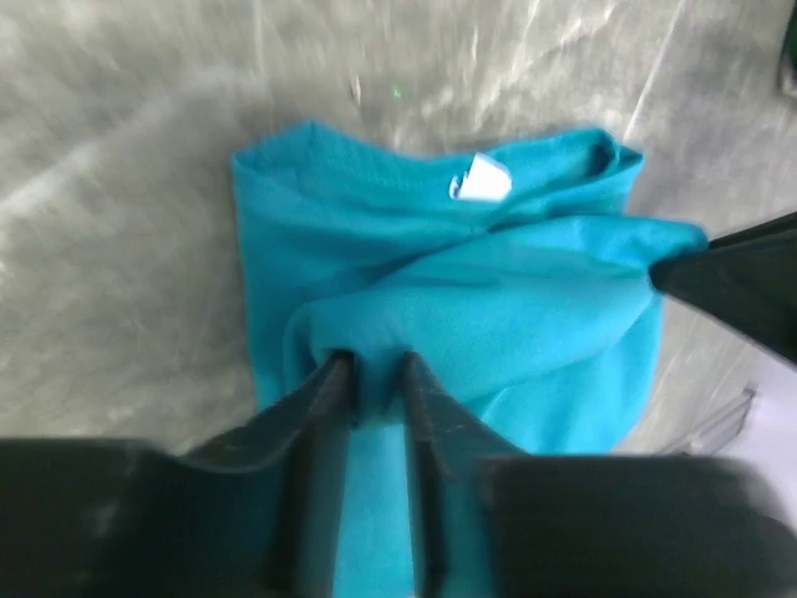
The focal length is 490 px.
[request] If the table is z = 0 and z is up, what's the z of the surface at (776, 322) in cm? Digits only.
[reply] 10.0
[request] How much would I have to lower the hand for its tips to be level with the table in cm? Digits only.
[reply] 4.8
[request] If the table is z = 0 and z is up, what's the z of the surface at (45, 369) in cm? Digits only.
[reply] 0.0
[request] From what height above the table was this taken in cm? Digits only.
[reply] 15.7
